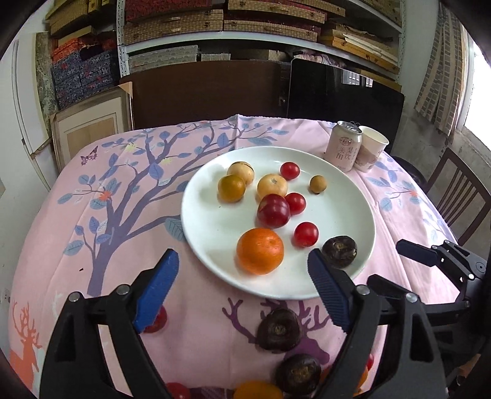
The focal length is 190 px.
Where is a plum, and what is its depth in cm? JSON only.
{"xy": [272, 210], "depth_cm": 20.8}
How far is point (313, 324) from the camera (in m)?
0.152
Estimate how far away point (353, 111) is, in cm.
93.0
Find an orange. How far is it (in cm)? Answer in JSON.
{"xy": [260, 250], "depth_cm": 16.6}
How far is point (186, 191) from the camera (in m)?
0.231
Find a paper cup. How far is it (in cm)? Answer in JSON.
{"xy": [370, 149], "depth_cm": 30.2}
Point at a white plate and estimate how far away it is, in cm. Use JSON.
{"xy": [208, 227], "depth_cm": 22.3}
